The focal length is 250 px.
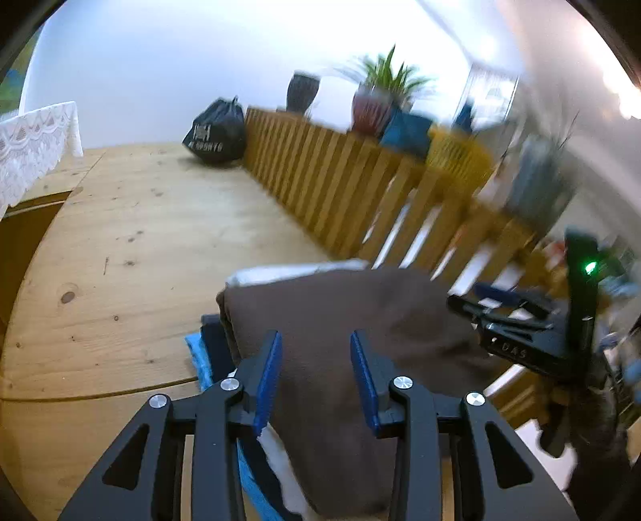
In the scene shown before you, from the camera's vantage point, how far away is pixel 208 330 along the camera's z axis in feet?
0.820

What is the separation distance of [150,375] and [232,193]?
21.89 inches

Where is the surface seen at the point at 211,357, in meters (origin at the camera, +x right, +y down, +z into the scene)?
(-0.110, 0.089, 0.227)

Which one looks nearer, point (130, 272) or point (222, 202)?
point (130, 272)

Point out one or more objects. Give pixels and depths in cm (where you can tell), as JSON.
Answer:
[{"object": "potted plant", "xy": [385, 80]}, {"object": "folded brown garment", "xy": [345, 317]}, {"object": "wooden slatted rail", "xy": [361, 180], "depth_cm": 44.4}, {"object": "lace cloth", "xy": [32, 148]}, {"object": "wooden table", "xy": [120, 249], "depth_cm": 35.1}, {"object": "black bag", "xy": [216, 132], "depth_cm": 74.1}]

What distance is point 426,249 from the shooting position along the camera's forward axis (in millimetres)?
343

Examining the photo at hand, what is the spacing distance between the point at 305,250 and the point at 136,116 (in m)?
1.079

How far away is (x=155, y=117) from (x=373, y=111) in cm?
99.7

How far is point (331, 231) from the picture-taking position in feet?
1.723

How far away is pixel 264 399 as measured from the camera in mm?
78

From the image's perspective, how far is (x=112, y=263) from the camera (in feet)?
1.049

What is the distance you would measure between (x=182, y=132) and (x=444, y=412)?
4.312 ft

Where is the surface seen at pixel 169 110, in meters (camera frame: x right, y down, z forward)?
(-0.693, -0.753, 0.811)

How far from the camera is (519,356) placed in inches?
4.65

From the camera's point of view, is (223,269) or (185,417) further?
(223,269)

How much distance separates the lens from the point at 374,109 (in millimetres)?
509

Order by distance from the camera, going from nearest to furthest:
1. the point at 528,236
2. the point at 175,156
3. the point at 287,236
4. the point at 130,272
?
the point at 528,236 → the point at 130,272 → the point at 287,236 → the point at 175,156

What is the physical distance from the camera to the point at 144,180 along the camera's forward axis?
581 mm
